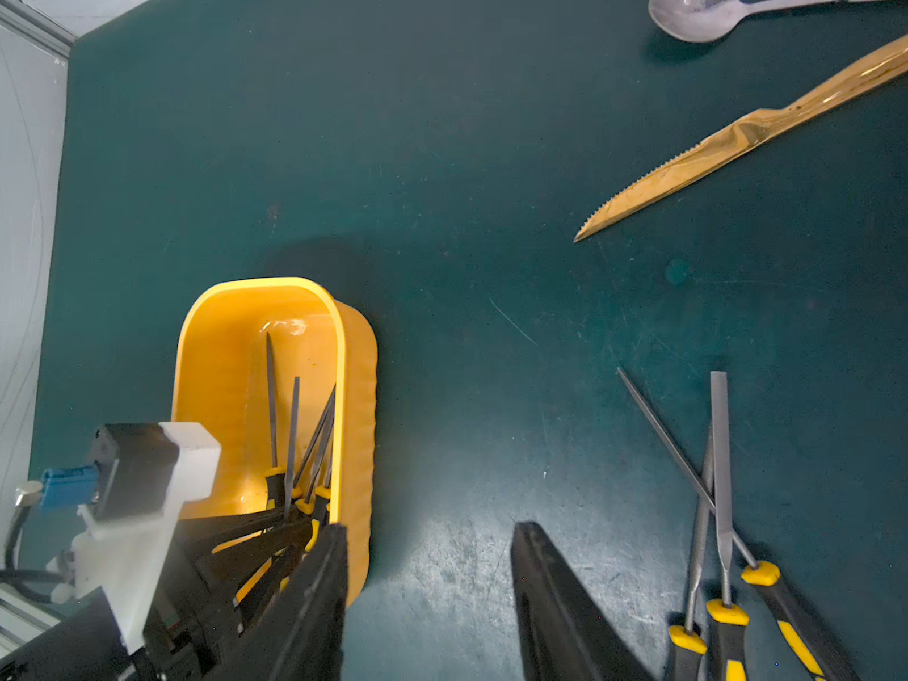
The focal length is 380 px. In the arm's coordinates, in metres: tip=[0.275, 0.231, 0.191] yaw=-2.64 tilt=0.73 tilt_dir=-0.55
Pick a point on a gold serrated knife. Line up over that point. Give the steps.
Gold serrated knife: pixel (828, 95)
Where the gripper would land: (521, 458)
Error right in the picture ≈ 0.180 m
Error up in the picture ≈ 0.202 m
Picture right, in the arm's axes = (cos(yaw), sin(yaw)) = (cos(-2.64), sin(-2.64)) = (-0.877, -0.481)
Picture up, in the arm's axes = (-sin(yaw), cos(yaw)) = (0.481, -0.877)
Move = error right * picture right + error up * picture up = 0.180 * (-0.877, -0.481) + 0.202 * (0.481, -0.877) = (-0.061, -0.264) m
New position = tip + move = (0.275, 0.231) + (-0.061, -0.264) = (0.214, -0.033) m
Distance to move = sqrt((-0.061)^2 + (-0.264)^2) = 0.271 m
Lined up before the move (within 0.02 m)? 0.271 >= 0.02, so no
